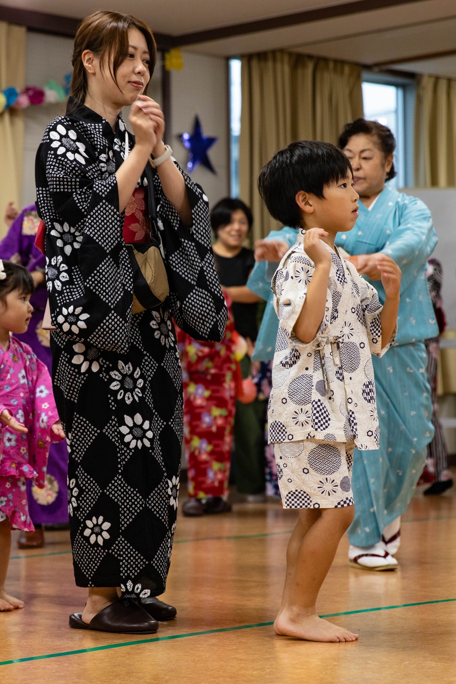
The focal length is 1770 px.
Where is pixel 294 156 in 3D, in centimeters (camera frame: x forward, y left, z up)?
(419, -16, 44)

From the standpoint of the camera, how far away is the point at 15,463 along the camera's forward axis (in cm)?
488

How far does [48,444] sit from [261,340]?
143 centimetres

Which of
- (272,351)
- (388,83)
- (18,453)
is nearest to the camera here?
(18,453)

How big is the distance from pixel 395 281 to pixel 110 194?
71 centimetres

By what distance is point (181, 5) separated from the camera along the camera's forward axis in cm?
928

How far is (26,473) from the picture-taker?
489 cm

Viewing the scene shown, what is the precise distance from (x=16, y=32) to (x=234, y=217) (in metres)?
1.53

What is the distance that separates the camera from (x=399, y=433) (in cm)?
593

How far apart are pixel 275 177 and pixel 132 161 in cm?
40

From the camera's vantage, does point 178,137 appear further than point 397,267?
Yes

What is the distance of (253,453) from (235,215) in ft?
4.32

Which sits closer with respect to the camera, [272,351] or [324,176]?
[324,176]

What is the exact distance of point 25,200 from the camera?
972 centimetres

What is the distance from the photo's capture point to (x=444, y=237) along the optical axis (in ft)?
36.1

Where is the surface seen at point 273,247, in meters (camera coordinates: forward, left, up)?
(5.34, -0.14, 0.28)

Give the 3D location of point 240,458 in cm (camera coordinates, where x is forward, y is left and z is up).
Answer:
(967, -7, -63)

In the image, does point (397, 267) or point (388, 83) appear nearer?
point (397, 267)

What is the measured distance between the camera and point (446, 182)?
10880 mm

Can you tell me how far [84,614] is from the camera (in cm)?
429

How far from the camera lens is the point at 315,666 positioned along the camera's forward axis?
141 inches

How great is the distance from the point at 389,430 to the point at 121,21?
86.2 inches

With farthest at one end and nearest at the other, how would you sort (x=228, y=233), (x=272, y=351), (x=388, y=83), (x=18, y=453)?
(x=388, y=83) > (x=228, y=233) > (x=272, y=351) > (x=18, y=453)
